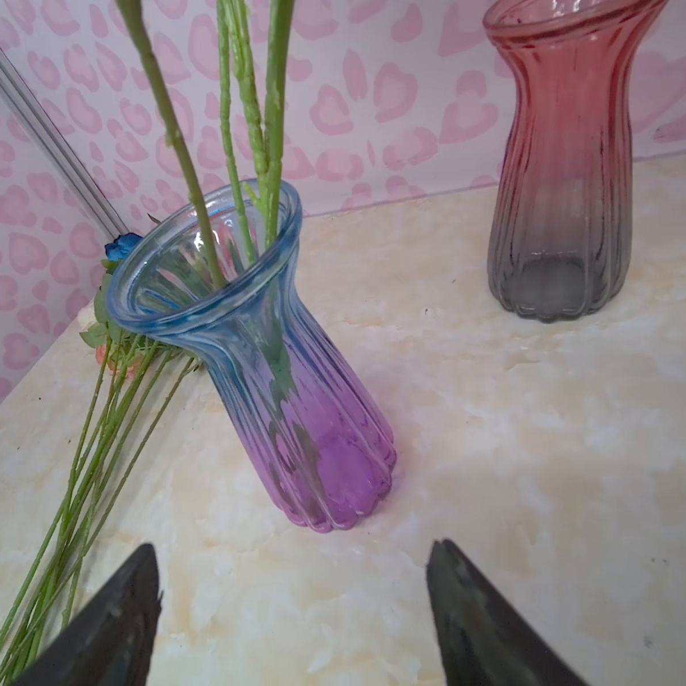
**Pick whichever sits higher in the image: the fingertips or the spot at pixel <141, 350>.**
the spot at pixel <141, 350>

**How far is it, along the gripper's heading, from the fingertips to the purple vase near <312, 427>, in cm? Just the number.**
11.7

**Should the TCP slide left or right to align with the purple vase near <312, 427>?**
right

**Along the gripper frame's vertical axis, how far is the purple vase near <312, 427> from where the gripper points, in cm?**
down 5.2

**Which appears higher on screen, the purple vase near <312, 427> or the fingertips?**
the purple vase near <312, 427>

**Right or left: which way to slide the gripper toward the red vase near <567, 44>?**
right

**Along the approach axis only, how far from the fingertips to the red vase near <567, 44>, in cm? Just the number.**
18.9

